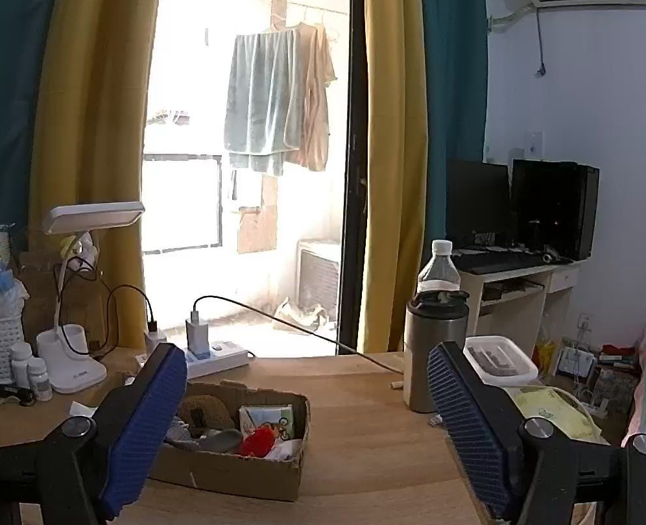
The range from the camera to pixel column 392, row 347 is 128.6 centimetres.
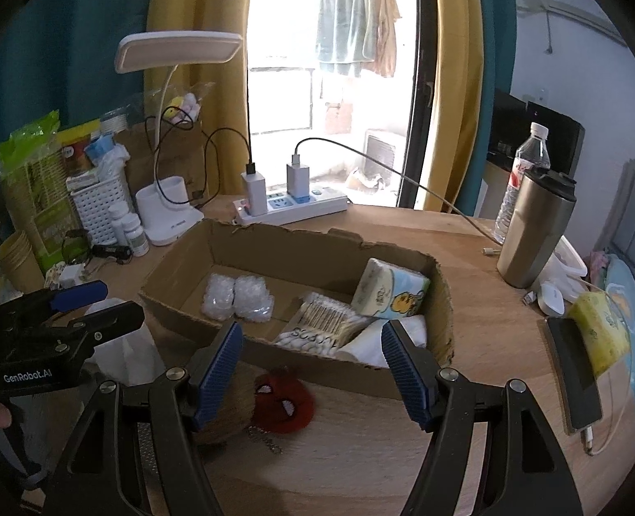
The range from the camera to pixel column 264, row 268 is 28.9 centimetres.
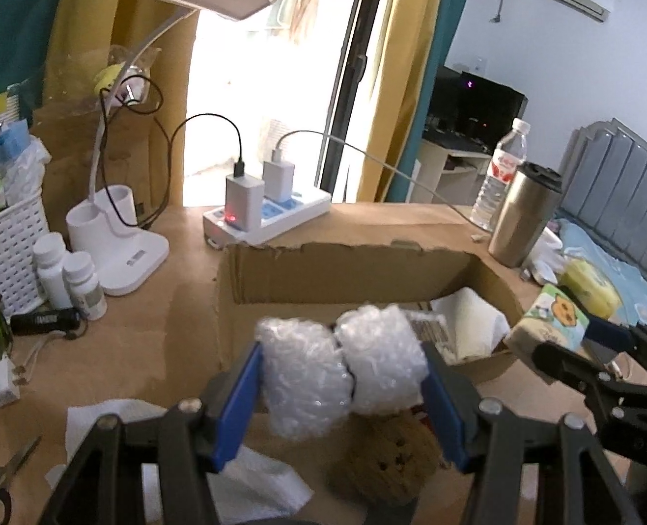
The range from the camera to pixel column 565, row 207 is 157.6 centimetres.
